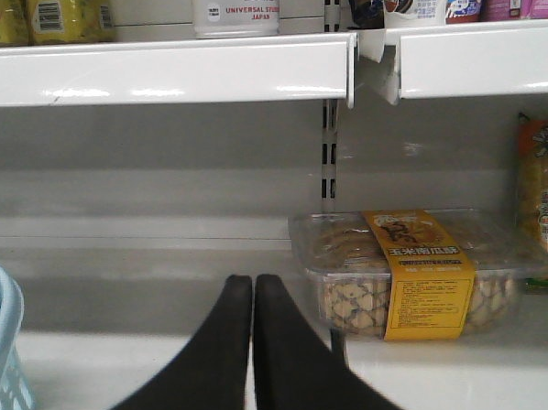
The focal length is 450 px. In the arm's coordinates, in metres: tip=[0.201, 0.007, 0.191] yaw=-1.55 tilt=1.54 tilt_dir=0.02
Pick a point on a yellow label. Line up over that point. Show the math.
Yellow label: at (415, 274)
Where the gripper would land: below the picture
Error right in the picture ≈ 0.141 m
Error up in the picture ≈ 0.246 m
Picture right, in the arm's axes = (cos(yaw), sin(yaw)) = (cos(-1.55), sin(-1.55)) = (0.021, -1.000)
Picture up, in the arm's axes = (-sin(yaw), cos(yaw)) = (1.000, 0.021)
Move = error right · picture right + error up · picture up = 0.141 · (0.021, -1.000) + 0.246 · (1.000, 0.021) = (0.249, -0.136) m
Goal = tip + move = (0.201, 0.007) + (0.249, -0.136) = (0.450, -0.129) m
Length of the move = √(0.249² + (-0.136)²) = 0.284 m
Lined up before the move (within 0.02 m)? 0.284 ≥ 0.02, so no
